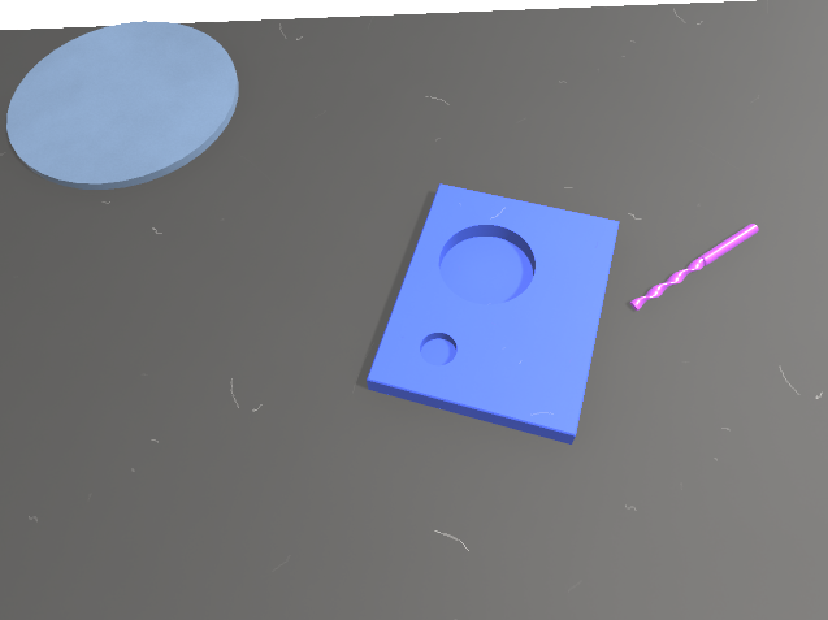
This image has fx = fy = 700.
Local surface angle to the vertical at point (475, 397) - 90 degrees
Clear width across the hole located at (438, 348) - 13 millimetres
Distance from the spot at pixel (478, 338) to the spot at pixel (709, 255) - 96 millimetres
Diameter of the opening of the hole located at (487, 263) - 36 millimetres
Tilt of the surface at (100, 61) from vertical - 90 degrees
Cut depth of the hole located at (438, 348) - 5 millimetres
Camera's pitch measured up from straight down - 30 degrees
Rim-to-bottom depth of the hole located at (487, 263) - 8 millimetres
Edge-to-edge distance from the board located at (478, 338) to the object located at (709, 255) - 10 millimetres
